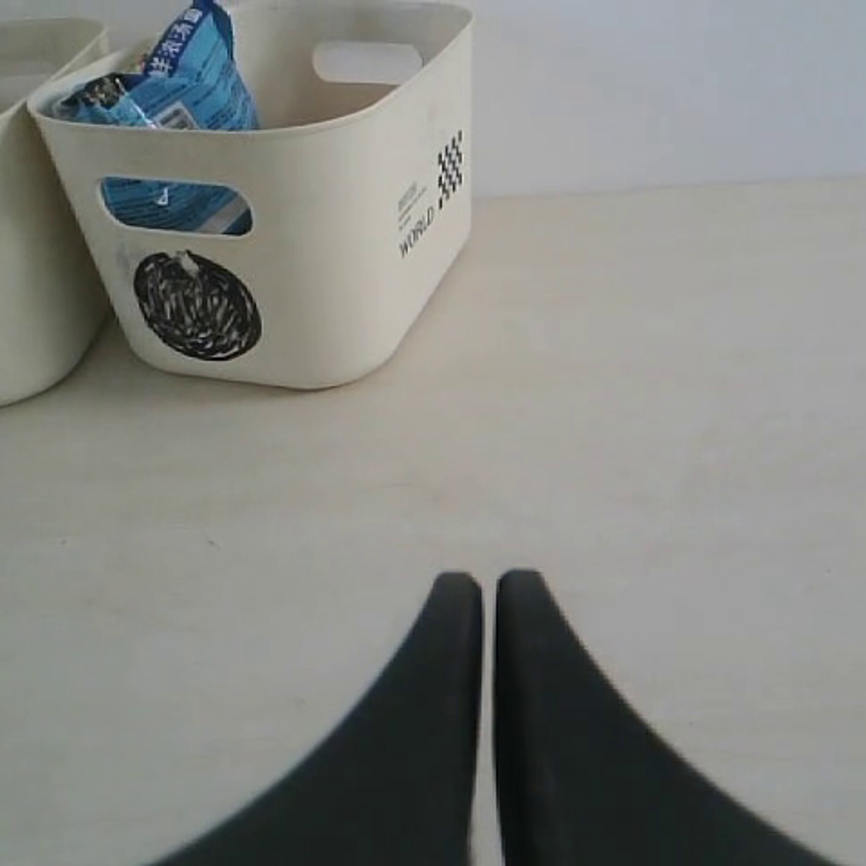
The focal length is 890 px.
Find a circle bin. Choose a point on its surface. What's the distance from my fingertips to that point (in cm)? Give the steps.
Where the fingertips would meet: pixel (495, 631), depth: about 12.0 cm
Circle bin: pixel (341, 271), depth: about 43.1 cm
Forward = object depth - fingertip depth = 43.1 - 12.0 = 31.1 cm
Right of the fingertips: about -7.6 cm
Down from the fingertips: about -9.2 cm
Straight-line distance = sqrt(forward^2 + right^2 + down^2) = sqrt(31.1^2 + (-7.6)^2 + (-9.2)^2) = 33.3 cm
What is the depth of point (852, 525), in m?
0.377
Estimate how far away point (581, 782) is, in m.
0.070
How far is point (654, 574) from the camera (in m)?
0.359
